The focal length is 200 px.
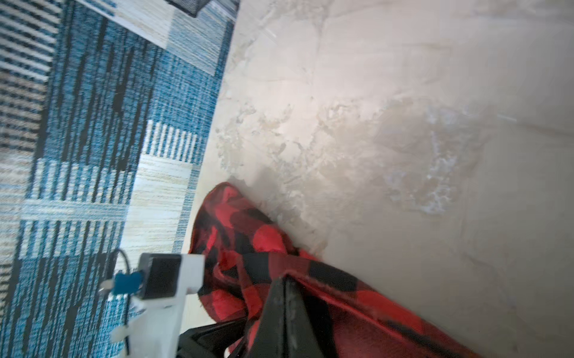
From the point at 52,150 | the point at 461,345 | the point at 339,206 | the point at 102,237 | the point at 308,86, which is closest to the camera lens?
the point at 461,345

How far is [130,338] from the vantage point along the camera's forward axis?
0.512ft

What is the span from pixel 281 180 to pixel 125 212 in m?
0.390

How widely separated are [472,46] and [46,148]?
572 mm

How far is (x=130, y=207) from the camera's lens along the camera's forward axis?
0.440 m

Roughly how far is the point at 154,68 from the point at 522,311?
1.884ft

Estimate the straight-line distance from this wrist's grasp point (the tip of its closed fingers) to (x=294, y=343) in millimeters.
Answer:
35

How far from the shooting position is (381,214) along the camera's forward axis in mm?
168

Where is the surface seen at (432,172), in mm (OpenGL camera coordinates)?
(108, 3, -147)

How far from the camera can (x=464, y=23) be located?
146 mm

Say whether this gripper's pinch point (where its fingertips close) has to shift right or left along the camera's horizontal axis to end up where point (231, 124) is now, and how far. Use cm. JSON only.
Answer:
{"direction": "left", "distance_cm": 9.4}

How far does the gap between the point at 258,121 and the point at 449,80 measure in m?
0.231

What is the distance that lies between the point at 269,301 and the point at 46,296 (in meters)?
0.567

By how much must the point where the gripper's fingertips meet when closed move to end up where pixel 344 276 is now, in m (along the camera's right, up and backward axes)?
(0.053, -0.029, -0.079)

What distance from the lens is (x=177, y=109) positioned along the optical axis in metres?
0.462

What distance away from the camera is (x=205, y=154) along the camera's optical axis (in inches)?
17.04

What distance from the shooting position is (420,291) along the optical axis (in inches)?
5.61

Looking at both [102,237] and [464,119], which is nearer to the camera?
[464,119]

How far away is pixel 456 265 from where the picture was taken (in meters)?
0.131

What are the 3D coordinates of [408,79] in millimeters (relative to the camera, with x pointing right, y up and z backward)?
(104, 76, -168)

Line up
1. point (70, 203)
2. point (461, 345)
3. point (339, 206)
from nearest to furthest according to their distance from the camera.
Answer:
point (461, 345), point (339, 206), point (70, 203)

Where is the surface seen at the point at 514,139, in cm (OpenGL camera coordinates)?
(13.9, 2.1, -12.1)

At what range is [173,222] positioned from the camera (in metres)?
0.508

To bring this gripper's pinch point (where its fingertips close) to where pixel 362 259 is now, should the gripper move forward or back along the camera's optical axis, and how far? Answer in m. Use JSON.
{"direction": "forward", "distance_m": 0.079}

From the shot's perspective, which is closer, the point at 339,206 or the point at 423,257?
the point at 423,257

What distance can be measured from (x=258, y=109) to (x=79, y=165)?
35.2 cm

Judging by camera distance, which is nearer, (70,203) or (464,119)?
(464,119)
